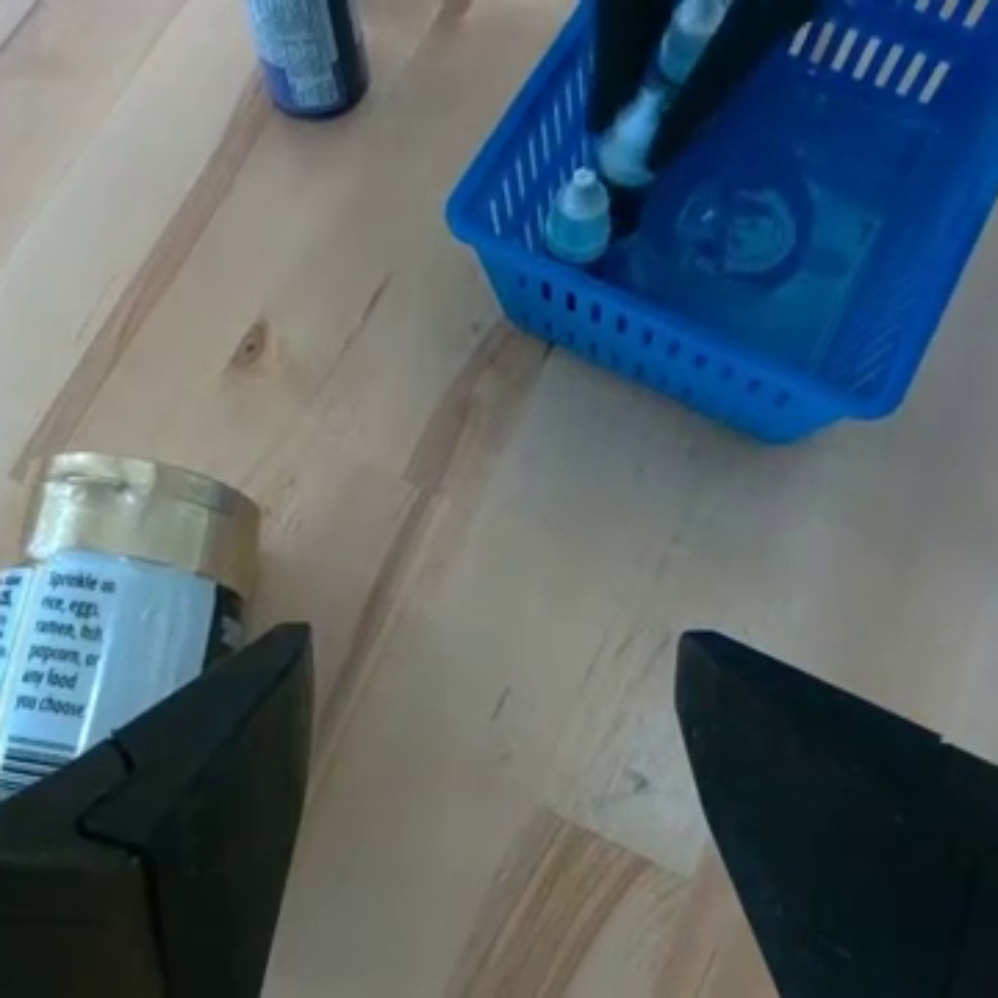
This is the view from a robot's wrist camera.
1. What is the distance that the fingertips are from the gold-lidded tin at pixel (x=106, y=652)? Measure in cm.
Approx. 11.0 centimeters
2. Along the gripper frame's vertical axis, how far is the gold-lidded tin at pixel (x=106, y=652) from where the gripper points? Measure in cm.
Down by 3.8 centimeters
